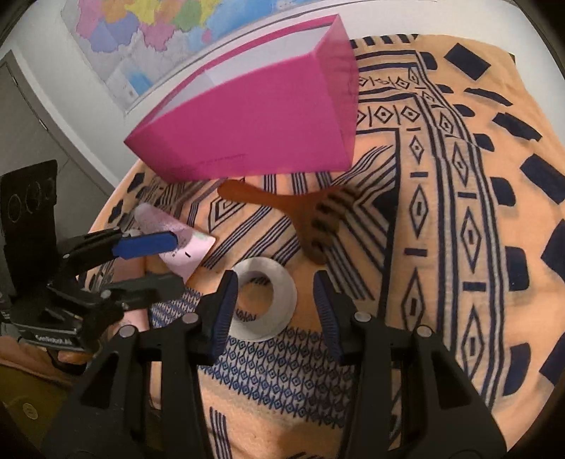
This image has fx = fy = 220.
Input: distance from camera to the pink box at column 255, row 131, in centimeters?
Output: about 17.1 centimetres
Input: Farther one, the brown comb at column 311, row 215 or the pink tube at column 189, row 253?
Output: the pink tube
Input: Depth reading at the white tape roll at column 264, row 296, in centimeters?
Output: about 14.3 centimetres
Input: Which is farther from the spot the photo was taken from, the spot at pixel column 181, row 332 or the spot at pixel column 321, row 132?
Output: the spot at pixel column 321, row 132
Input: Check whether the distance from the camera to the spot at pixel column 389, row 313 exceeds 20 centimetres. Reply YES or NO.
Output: NO
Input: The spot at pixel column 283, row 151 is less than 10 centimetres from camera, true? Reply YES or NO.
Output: NO
